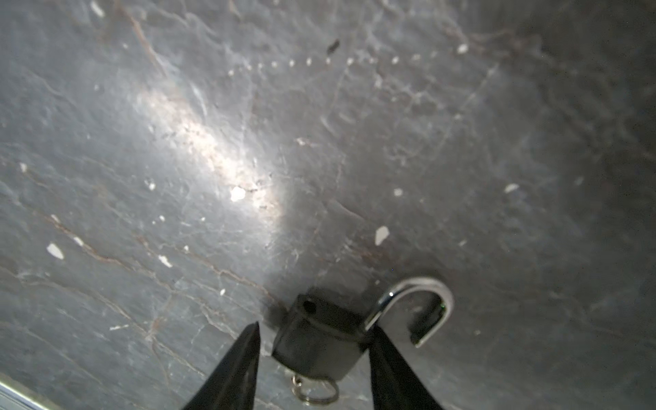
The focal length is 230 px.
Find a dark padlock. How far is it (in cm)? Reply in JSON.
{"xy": [322, 340], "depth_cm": 8.6}
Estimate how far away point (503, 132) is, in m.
0.060
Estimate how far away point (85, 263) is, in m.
0.105
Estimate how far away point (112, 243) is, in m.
0.097
